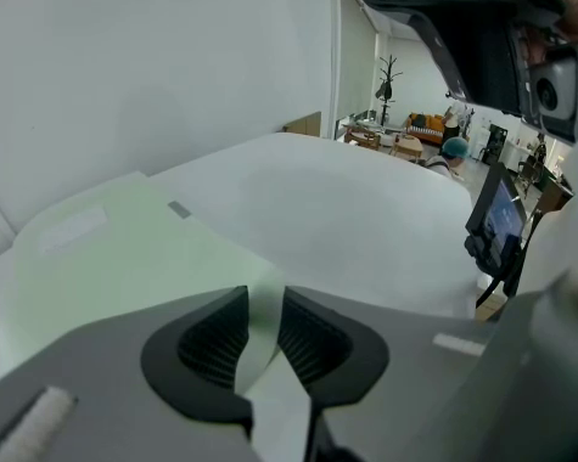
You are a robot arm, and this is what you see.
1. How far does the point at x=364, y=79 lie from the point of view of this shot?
2.627m
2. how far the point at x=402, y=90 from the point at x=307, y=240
4.869m
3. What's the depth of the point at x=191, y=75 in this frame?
0.371m
